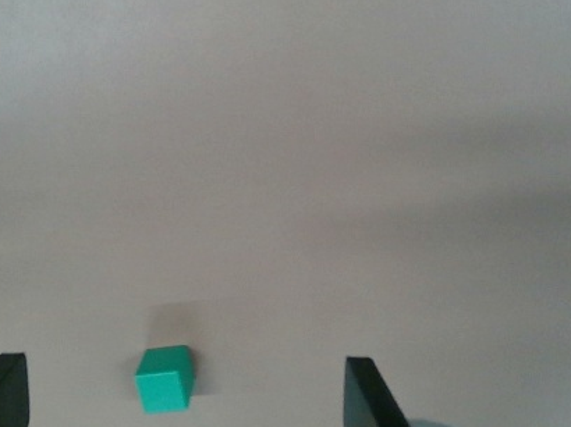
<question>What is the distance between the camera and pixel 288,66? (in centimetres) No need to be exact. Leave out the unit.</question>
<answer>51</answer>
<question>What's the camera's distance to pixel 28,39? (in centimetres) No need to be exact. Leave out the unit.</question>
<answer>50</answer>
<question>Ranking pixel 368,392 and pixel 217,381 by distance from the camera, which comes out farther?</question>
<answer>pixel 217,381</answer>
